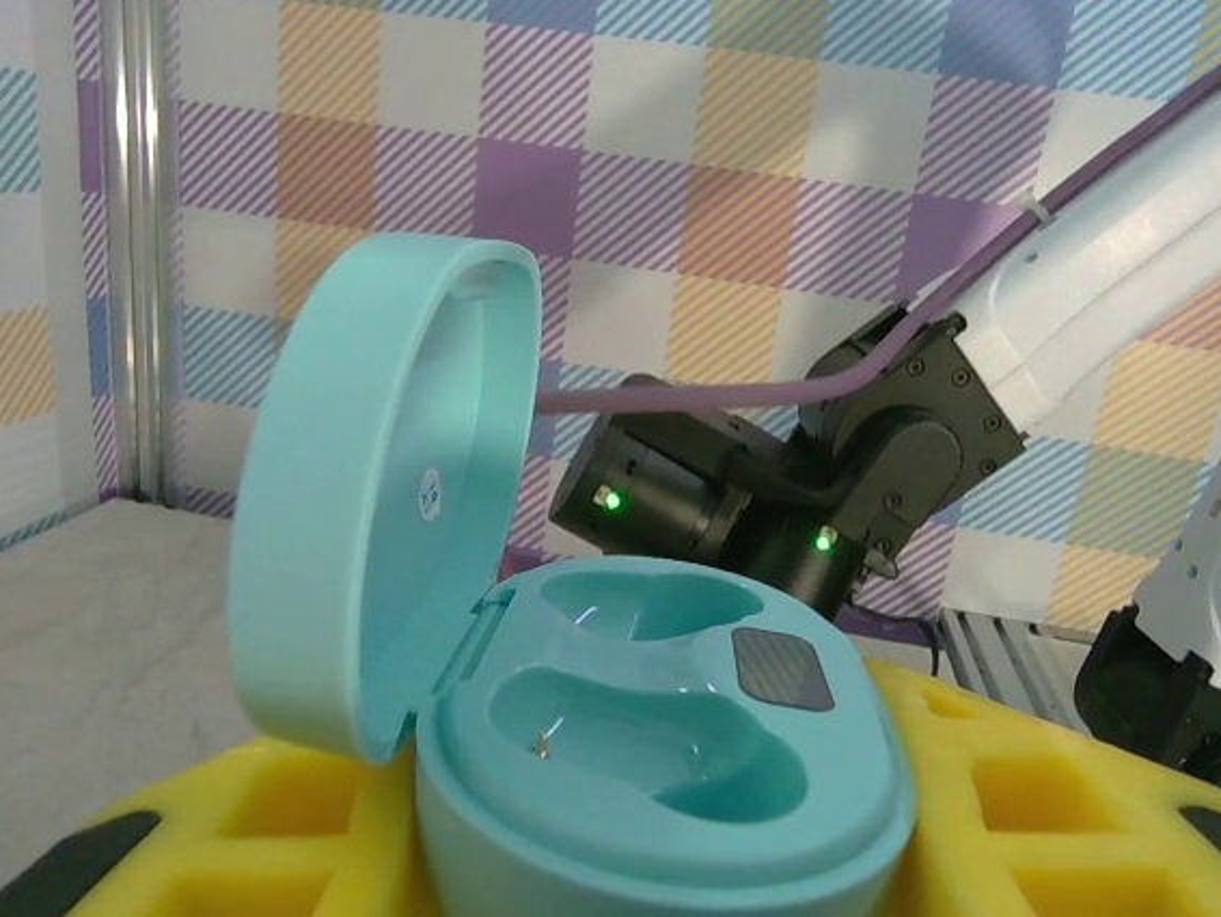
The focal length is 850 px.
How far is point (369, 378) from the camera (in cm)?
6.3
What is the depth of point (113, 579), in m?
0.603
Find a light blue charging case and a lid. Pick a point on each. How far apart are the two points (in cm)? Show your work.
Light blue charging case: pixel (652, 734), depth ≈ 7.9 cm
Lid: pixel (359, 400), depth ≈ 6.3 cm
Gap across the image ≈ 3.8 cm
Depth gap = 7.9 - 6.3 = 1.6 cm
Distance = sqrt(gap across the image^2 + depth gap^2) = sqrt(3.8^2 + 1.6^2) = 4.1 cm
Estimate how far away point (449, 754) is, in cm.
7.0
